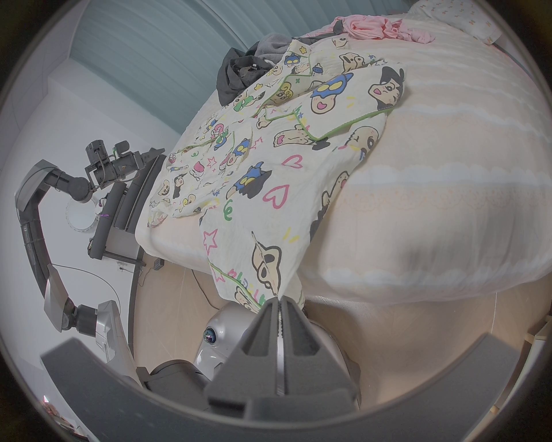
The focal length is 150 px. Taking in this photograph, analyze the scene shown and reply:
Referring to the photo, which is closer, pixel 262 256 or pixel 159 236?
pixel 262 256

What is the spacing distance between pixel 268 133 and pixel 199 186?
151 millimetres

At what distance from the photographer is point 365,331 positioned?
1.176 ft

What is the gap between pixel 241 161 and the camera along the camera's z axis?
7.22 inches

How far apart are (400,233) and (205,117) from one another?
2.510ft

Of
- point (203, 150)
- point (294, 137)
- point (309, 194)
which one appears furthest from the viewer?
point (203, 150)

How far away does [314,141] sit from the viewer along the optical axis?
133mm

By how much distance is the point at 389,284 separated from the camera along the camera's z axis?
0.294 feet

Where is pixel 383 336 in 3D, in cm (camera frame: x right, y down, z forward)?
(33.2, 35.4, 32.3)

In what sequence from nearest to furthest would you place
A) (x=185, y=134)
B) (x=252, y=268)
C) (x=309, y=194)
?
(x=309, y=194) < (x=252, y=268) < (x=185, y=134)

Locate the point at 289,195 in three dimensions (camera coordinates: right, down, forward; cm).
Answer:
(1.1, -1.9, 10.9)

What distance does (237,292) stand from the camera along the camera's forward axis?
4.74 inches

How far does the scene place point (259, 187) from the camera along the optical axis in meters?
0.129

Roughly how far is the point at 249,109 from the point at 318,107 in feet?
0.596

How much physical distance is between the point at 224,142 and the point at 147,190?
7.109ft

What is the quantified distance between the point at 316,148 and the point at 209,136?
0.302m

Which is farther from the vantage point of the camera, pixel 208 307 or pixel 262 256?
pixel 208 307

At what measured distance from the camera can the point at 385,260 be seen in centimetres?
8.7

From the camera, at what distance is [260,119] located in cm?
19.0

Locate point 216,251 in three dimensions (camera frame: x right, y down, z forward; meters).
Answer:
(-0.059, 0.030, 0.141)

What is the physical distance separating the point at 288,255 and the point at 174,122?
2743mm

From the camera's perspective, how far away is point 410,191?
8.0cm
